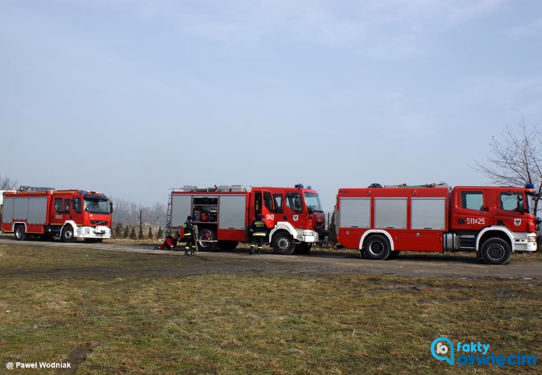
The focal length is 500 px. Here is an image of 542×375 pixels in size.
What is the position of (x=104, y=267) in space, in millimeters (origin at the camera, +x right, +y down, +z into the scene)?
(-4796, 2295, 14258)

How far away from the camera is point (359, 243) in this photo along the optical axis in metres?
18.3

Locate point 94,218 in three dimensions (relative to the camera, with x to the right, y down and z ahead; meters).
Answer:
(-9.51, 1.68, 26.73)

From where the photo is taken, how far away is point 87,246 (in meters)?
23.8

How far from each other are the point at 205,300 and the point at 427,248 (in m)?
10.5

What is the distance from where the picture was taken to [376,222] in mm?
18078

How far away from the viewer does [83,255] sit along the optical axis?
1809 cm

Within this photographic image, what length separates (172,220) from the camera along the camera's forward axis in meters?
22.3

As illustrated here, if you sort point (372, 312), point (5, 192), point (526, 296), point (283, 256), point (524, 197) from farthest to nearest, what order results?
1. point (5, 192)
2. point (283, 256)
3. point (524, 197)
4. point (526, 296)
5. point (372, 312)

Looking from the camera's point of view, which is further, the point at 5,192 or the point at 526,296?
the point at 5,192

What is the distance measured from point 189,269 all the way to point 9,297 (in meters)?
5.78

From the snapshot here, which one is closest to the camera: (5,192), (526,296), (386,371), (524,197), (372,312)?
(386,371)

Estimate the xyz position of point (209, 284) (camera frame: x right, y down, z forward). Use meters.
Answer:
(-1.35, 2.14, 10.97)

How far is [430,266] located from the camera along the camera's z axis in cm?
1564

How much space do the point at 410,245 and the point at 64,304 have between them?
489 inches

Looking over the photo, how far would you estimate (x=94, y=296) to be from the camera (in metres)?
9.21

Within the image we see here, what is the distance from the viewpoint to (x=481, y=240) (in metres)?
16.6

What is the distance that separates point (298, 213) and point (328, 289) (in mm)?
9599

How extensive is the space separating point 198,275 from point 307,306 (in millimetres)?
4789

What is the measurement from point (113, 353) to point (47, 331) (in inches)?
60.3

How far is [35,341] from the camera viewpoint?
6.12 m

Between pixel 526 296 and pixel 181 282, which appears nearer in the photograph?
pixel 526 296
